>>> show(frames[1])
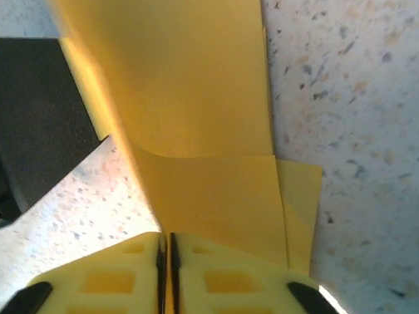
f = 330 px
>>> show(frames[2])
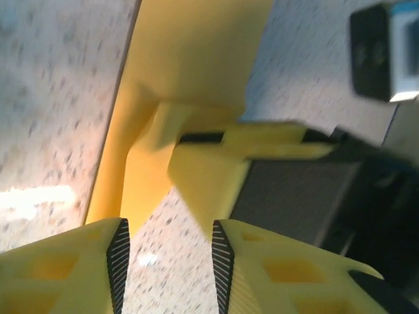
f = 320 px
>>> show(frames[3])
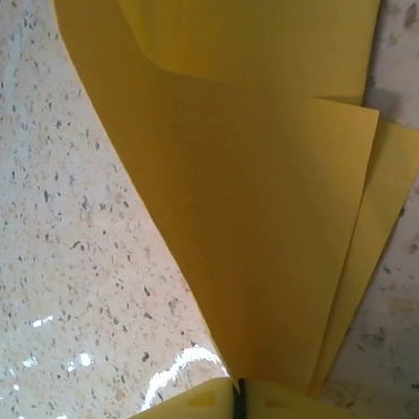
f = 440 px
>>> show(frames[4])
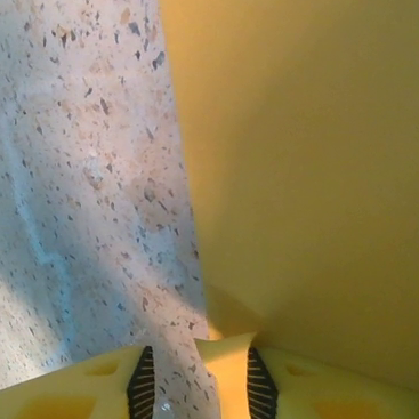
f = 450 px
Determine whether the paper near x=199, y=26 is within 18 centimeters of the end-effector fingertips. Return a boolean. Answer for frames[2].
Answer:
True
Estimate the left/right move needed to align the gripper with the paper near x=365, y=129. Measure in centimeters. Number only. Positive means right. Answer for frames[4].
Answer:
2.2
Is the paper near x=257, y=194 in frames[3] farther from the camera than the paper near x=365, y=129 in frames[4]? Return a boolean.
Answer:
True
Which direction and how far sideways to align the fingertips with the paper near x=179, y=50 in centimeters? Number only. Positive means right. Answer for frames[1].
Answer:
0.4
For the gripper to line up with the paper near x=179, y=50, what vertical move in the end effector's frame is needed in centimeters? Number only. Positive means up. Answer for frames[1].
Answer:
4.6
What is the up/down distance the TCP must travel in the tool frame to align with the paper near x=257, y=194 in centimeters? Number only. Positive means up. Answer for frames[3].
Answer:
4.1
